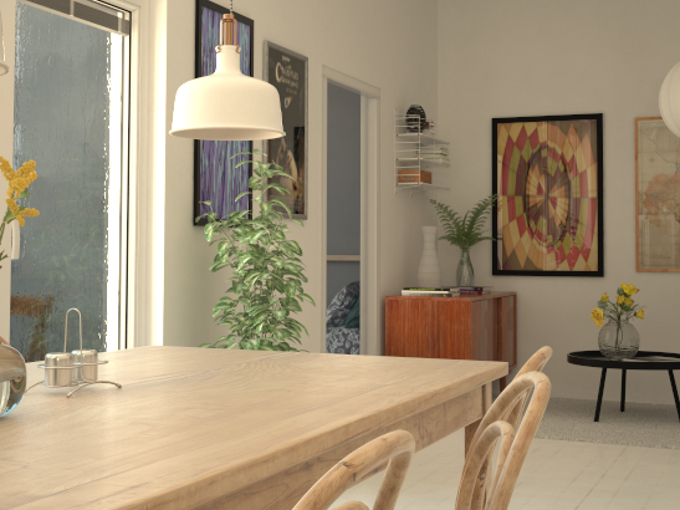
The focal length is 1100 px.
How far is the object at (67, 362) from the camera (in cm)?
184.0
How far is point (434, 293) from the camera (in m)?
6.932
